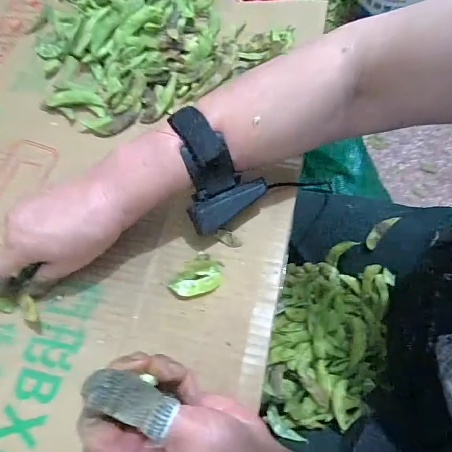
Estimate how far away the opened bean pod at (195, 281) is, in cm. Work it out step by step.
Edges: (168, 286), (222, 270)
Actual span ≈ 4.9 cm
Apparent span = √((222 − 168)² + (286 − 270)²) = 56 px
Focal length ≈ 380 px
Distance from the camera = focal length × actual span / apparent span = 380 × 4.9 / 56 = 33.3 cm
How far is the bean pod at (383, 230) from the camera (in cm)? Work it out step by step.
Edges: (396, 217), (368, 249)
Actual span ≈ 6.1 cm
Apparent span = √((396 − 368)² + (249 − 217)²) = 43 px
Distance from the camera = focal length × actual span / apparent span = 380 × 6.1 / 43 = 53.9 cm
